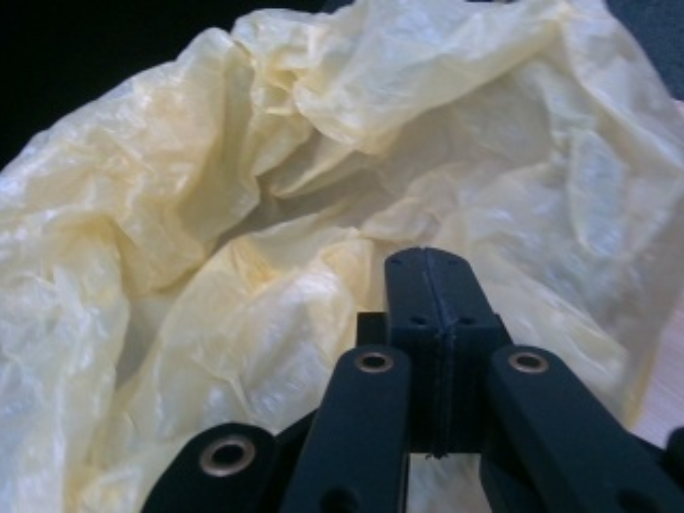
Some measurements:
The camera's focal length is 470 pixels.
Q1. What depth would a depth sensor at the camera report for point (430, 417)? No need to be exact. Say it as you would aloud.
A1. Eighty-two millimetres.

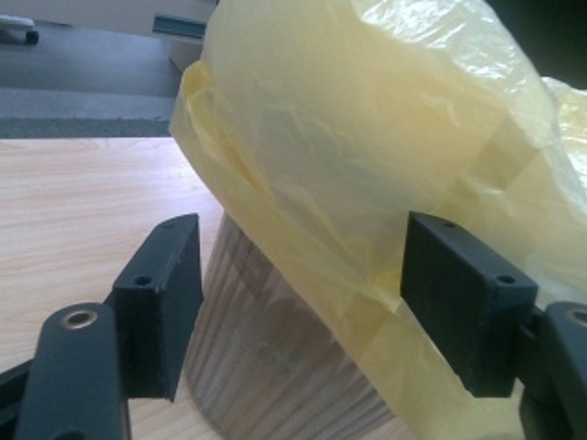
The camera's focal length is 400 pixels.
Q2. What depth would a depth sensor at the camera report for point (479, 17)? No need to be exact. Say it as you would aloud.
A2. One hundred thirteen millimetres.

